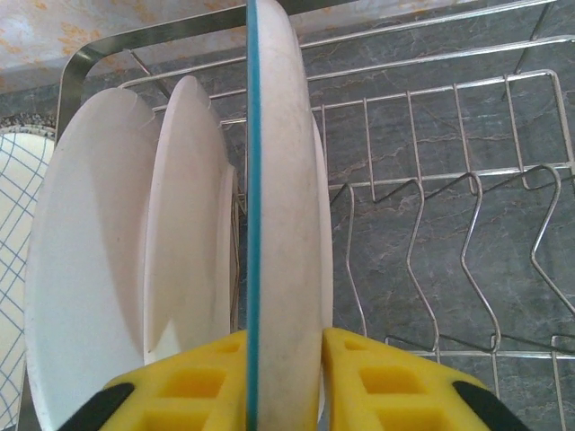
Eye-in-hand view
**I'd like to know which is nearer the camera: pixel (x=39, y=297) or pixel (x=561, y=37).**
pixel (x=39, y=297)

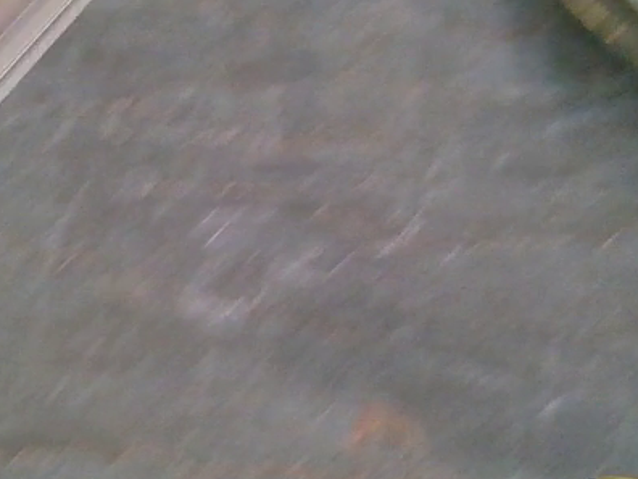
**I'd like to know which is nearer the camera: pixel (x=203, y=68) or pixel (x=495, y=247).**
pixel (x=495, y=247)

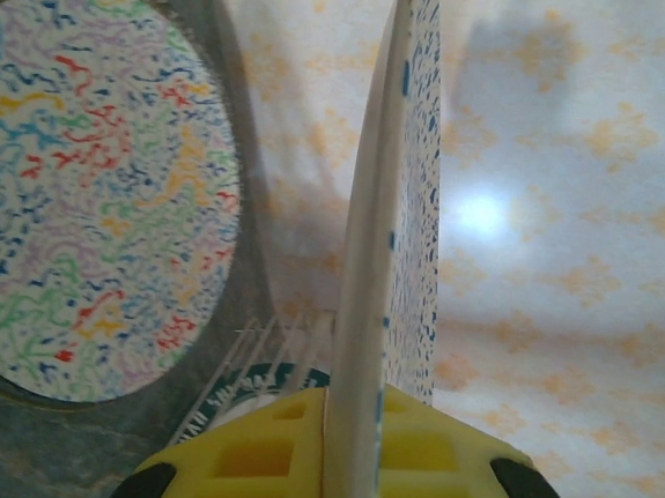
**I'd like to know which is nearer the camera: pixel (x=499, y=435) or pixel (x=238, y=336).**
pixel (x=238, y=336)

